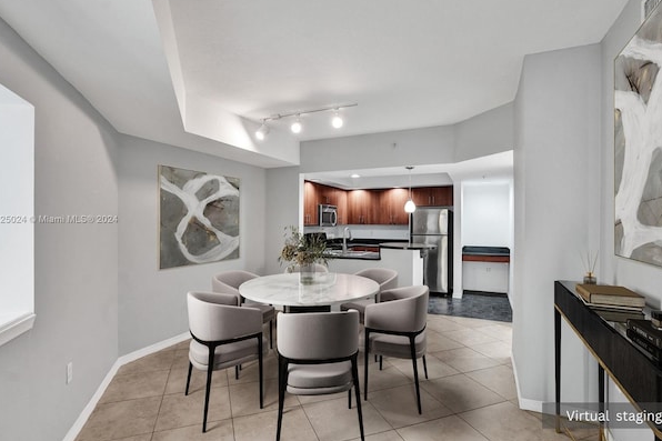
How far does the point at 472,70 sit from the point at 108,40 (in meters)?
2.55

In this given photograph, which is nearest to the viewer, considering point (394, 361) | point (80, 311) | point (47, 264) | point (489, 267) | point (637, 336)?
point (637, 336)

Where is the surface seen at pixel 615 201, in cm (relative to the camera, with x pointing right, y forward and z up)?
(169, 199, 11)

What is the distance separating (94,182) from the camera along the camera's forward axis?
2.68 metres

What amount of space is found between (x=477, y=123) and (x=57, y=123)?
3964 millimetres

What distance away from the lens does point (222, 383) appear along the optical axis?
115 inches

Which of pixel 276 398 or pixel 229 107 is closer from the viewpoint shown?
pixel 276 398

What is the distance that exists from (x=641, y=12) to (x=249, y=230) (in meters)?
4.55

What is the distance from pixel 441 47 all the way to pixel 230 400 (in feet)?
10.2

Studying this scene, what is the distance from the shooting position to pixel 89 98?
8.06 feet

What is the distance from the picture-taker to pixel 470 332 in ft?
13.9

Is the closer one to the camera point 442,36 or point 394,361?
point 442,36

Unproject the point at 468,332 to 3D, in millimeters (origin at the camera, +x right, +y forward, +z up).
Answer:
(1737, 4240, -1421)

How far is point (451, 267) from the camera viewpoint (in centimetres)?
641

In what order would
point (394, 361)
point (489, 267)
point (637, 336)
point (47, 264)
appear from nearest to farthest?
point (637, 336), point (47, 264), point (394, 361), point (489, 267)

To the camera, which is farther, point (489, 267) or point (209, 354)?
point (489, 267)

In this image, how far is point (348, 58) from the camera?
8.34 ft

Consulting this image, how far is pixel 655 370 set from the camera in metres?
0.93

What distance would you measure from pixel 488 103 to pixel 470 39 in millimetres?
1465

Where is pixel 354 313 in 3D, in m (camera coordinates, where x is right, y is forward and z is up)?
(0.15, 2.13, -0.59)

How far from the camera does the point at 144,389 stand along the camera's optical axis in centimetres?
284

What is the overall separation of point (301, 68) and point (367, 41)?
638mm

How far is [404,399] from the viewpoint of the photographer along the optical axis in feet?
8.72
